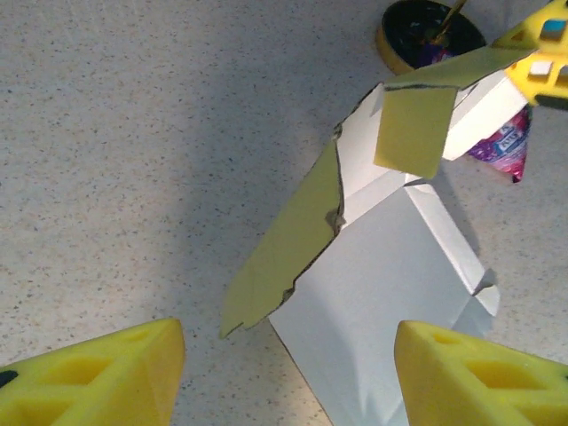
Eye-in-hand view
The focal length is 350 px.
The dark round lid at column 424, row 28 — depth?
18.2in
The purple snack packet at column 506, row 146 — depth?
15.6in
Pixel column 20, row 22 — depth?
15.0in
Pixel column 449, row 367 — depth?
2.6in
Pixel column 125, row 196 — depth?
12.8in
